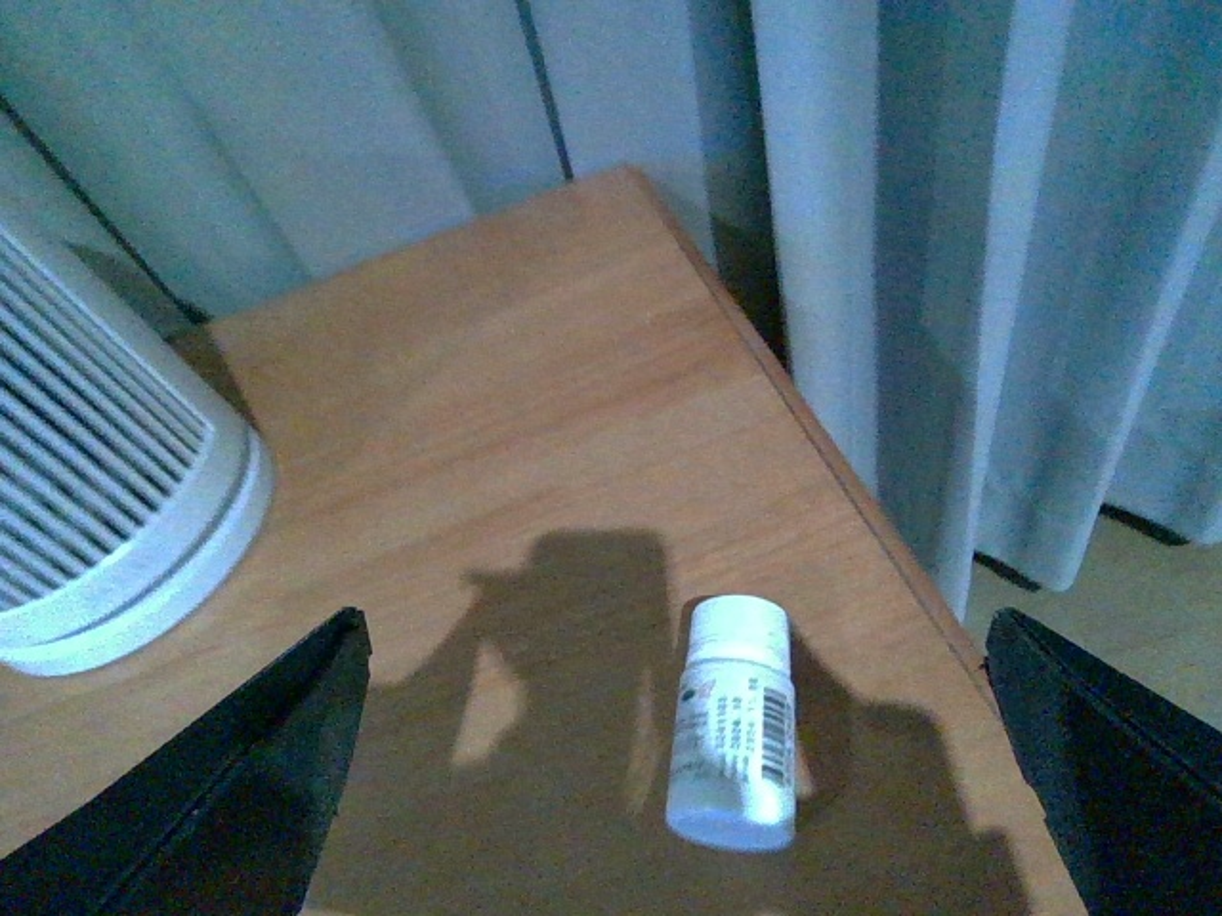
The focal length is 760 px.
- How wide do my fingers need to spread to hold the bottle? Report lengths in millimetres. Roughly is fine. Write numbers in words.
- Twenty-nine millimetres.
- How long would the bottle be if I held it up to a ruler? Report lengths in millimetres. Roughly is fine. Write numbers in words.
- Sixty-two millimetres.
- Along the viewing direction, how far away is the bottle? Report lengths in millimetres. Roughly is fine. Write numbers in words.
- One hundred seventy-six millimetres.
